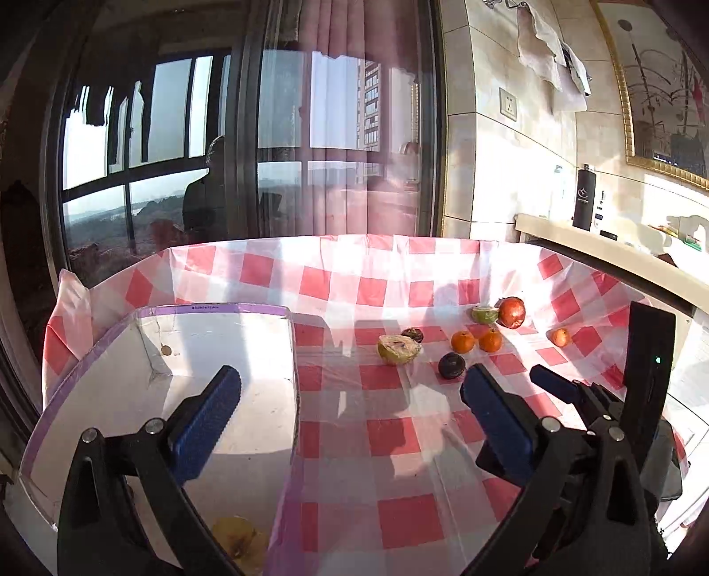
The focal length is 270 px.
(1) Would the yellow-green fruit at pixel <395, 351> make it through a 40 mm-wide passage?
Solution: No.
(2) Roughly how far is the small orange at pixel <461, 340> from the dark round fruit at pixel <451, 364> in the actual scene, in millimeters?
Solution: 71
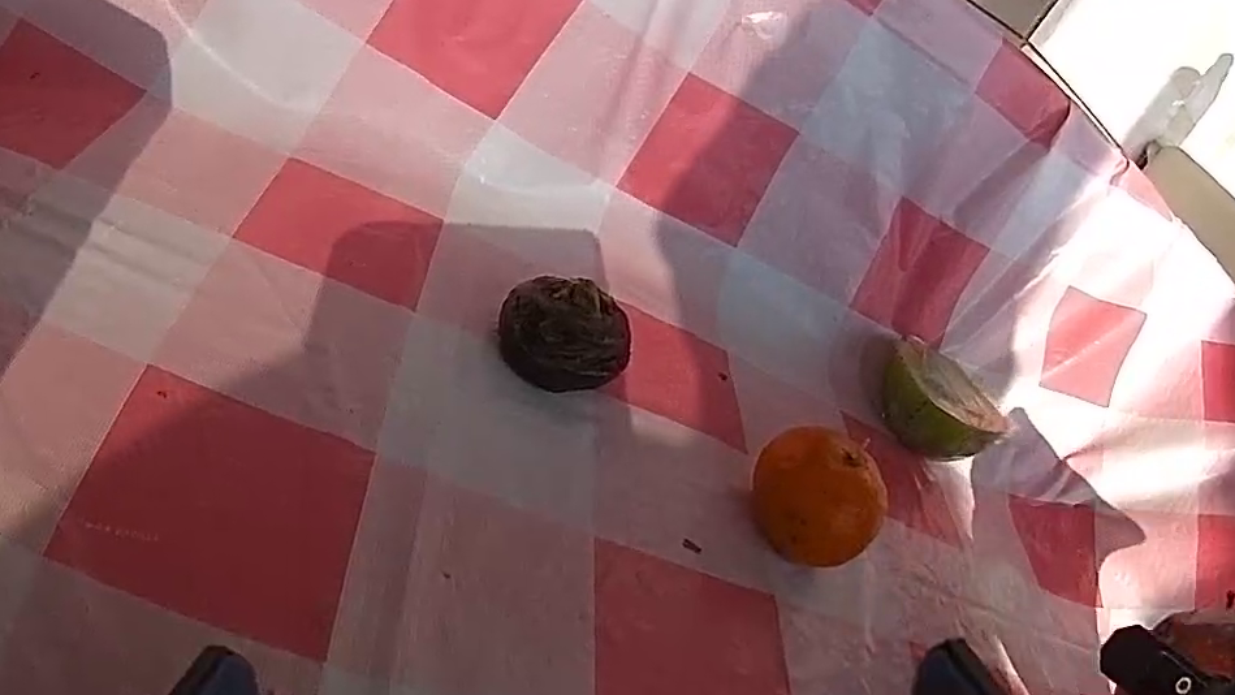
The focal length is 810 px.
(3) Would the shrivelled fruit at pixel <565, 333> make it through a 69 mm-wide passage?
Solution: Yes.
(4) Roughly how far is the shrivelled fruit at pixel <565, 333> from the cut fruit at pixel <941, 415> in the actual scene, in millimeters?
Solution: 172
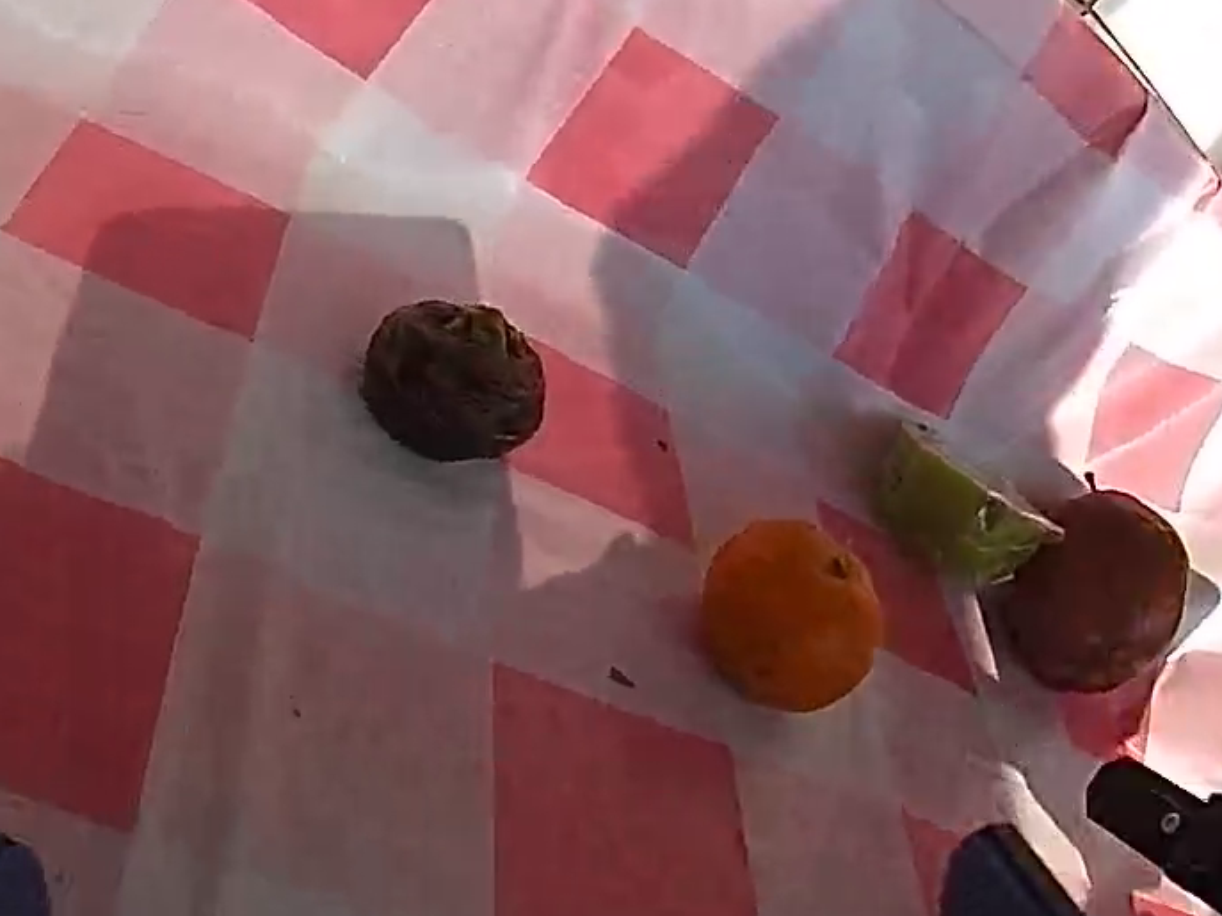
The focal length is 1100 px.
(5) Would the small orange at pixel <785, 598> make it through a 70 mm-wide passage?
Solution: Yes.
(6) Roughly how far is the shrivelled fruit at pixel <449, 374> from the small orange at pixel <785, 598> in the actual scene, in millimeters?
Solution: 83
